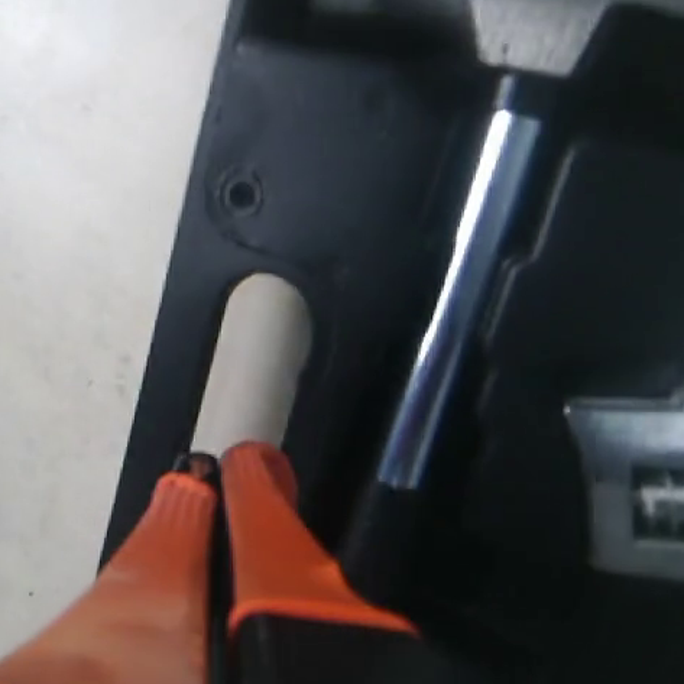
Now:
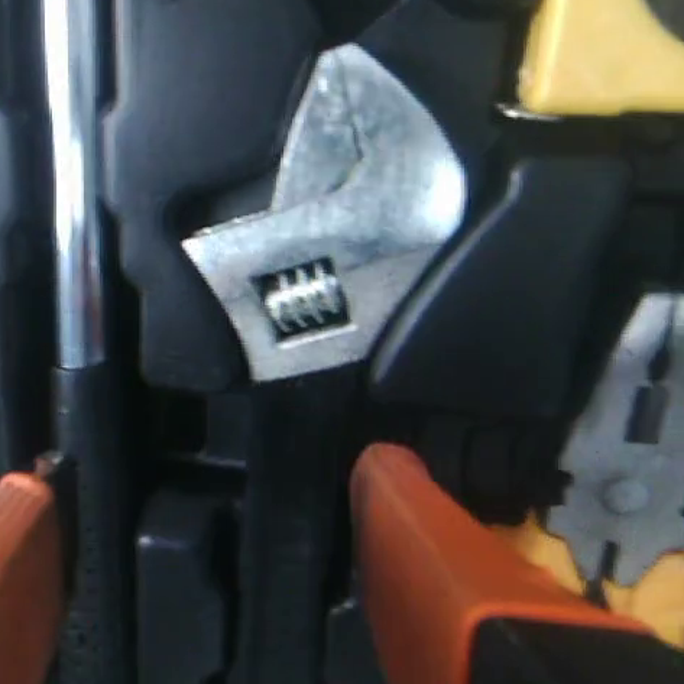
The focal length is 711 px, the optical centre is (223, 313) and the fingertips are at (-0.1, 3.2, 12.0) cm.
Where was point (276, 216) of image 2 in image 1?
[680, 413]
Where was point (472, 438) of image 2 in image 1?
out of view
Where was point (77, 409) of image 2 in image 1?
[376, 526]
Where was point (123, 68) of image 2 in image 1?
[546, 226]
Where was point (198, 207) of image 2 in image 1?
[580, 377]
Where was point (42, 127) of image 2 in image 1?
[438, 255]
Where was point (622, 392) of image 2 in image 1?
out of view
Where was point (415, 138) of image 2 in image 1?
out of view
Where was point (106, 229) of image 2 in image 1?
[466, 364]
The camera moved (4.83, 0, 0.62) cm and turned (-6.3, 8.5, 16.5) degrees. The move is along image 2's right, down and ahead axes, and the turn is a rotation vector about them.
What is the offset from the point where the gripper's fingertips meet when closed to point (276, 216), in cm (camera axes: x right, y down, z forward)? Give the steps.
Match in image 1: (680, 413)
Lens distortion: small
With the camera's turn undone = (680, 413) rotated by (6.3, -8.5, -16.5) degrees = (542, 222)
Shift in x = 542 - 276 = 266 px
Pixels from centre = 542 - 223 = 319 px
Depth = (focal length · move right - pixels from centre · move ahead) / shift = (711 · 4.83 - 319 · 0.62) / 266 = (3434.13 - 197.78) / 266 = 3236.35 / 266 = 12.2 cm
Right of the camera = (x - centre x) · depth / focal length = (276 - 223) · 12.2 / 711 = 0.9 cm
Down from the camera = (y - centre y) · depth / focal length = (216 - 313) · 12.2 / 711 = -1.7 cm
Offset = (right, down, depth) - fingertips = (0.9, -1.7, 12.2) - (-0.1, 3.2, 12.0) = (1.0, -4.9, 0.2) cm
Between the fingers? no
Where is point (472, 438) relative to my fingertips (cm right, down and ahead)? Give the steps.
Match in image 1: out of view, so can't triangulate
Depth ≈ 13.9 cm
Right of the camera = (x - centre x) · depth / focal length = (472 - 223) · 13.9 / 711 = 4.9 cm
Down from the camera = (y - centre y) · depth / focal length = (438 - 313) · 13.9 / 711 = 2.4 cm
Offset = (right, down, depth) - fingertips = (4.9, 2.4, 13.9) - (-0.1, 3.2, 12.0) = (5.0, -0.8, 1.9) cm
Between the fingers? no
